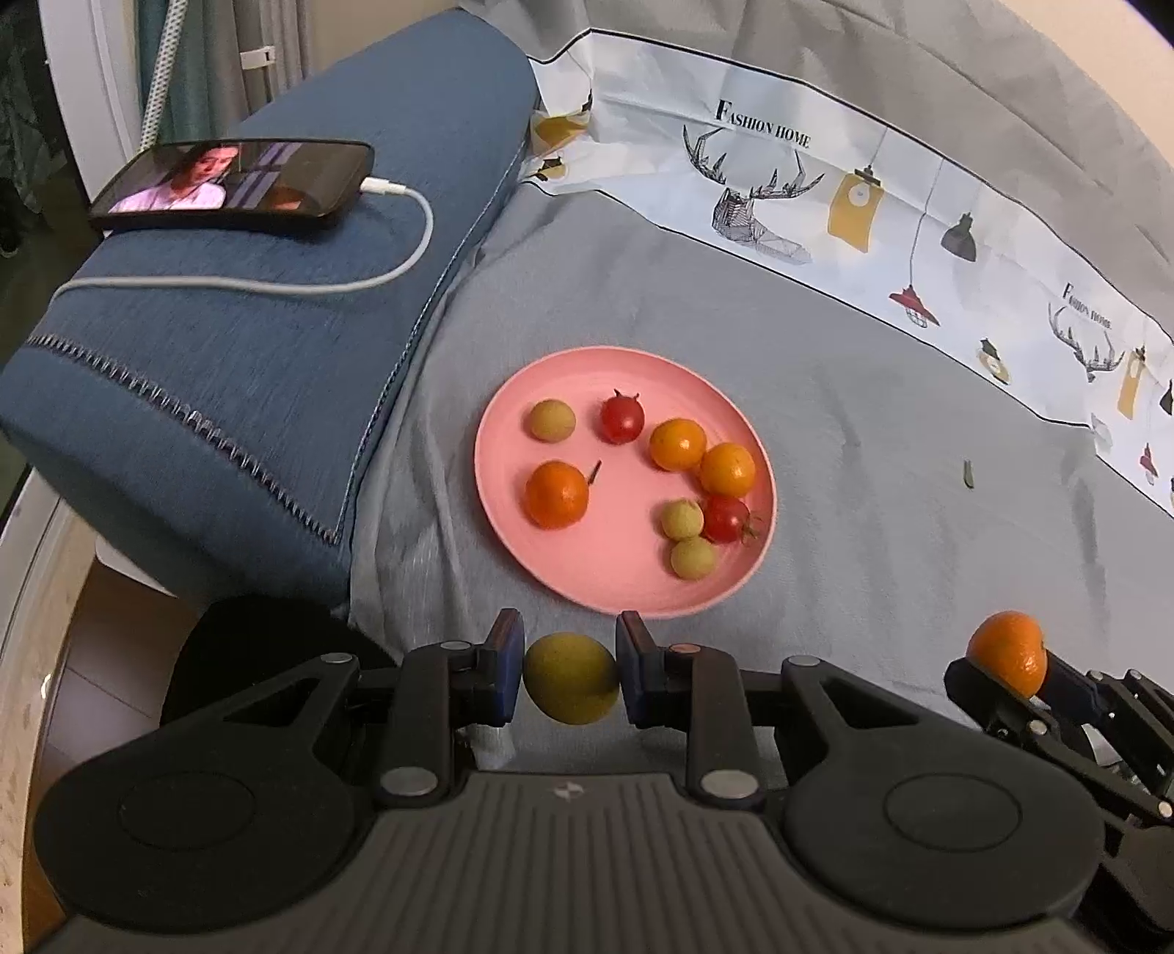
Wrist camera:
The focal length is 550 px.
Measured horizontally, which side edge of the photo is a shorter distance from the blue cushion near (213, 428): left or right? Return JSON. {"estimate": "left"}
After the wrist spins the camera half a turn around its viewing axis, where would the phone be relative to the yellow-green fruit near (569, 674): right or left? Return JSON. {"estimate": "right"}
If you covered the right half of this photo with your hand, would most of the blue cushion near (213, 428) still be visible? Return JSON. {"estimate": "yes"}
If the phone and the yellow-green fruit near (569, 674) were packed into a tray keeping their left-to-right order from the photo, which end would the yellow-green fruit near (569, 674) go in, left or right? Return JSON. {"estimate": "right"}
